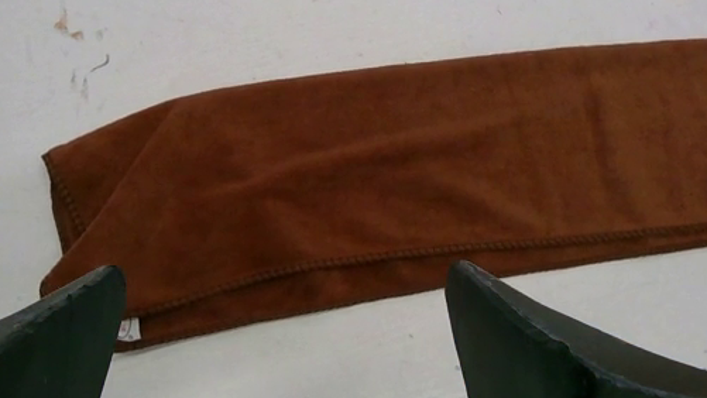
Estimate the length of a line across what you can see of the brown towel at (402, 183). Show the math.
Actual size ≈ 14.9 cm
Opposite edges: (383, 68), (421, 289)
Apparent size = sqrt((421 - 383)^2 + (289 - 68)^2) = 224 px
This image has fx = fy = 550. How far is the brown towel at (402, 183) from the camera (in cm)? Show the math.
Depth = focal length * actual size / apparent size = 550 * 14.9 / 224 = 36.6 cm
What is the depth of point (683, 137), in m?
0.384
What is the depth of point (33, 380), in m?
0.097
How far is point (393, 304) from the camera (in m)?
0.335
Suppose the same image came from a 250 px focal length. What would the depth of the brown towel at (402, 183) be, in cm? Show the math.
Depth = focal length * actual size / apparent size = 250 * 14.9 / 224 = 16.6 cm
